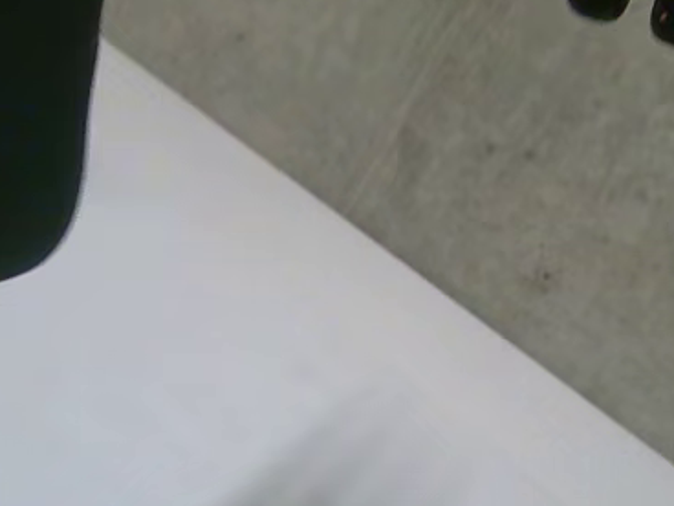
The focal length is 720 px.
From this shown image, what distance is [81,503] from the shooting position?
366 mm

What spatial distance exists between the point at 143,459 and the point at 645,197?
0.47 metres

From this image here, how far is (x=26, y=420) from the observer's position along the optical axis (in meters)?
0.39

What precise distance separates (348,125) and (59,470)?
0.48 meters

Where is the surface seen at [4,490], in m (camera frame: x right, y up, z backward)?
(-0.153, -0.109, -0.355)

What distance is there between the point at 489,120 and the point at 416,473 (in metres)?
0.35

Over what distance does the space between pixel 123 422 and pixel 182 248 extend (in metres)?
0.20

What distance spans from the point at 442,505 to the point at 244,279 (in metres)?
0.23

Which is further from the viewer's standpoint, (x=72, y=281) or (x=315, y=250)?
(x=315, y=250)

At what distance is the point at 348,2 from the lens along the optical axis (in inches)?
28.73

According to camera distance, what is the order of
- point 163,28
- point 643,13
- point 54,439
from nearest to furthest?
1. point 54,439
2. point 643,13
3. point 163,28

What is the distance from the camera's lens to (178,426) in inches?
16.96

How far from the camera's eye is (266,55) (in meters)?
0.79

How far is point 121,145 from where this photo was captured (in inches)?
26.79

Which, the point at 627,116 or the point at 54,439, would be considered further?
the point at 627,116

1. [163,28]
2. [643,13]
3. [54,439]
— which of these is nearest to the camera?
[54,439]

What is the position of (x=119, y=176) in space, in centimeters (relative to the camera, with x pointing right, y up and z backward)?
(-18.5, 6.6, -63.0)

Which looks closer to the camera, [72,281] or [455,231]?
[72,281]

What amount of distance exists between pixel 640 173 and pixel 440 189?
19.4 centimetres

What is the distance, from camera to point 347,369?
0.55m

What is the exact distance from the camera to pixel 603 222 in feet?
2.16

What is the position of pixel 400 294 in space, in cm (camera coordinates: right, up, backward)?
(6.1, -3.8, -69.7)

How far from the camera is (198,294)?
0.54m
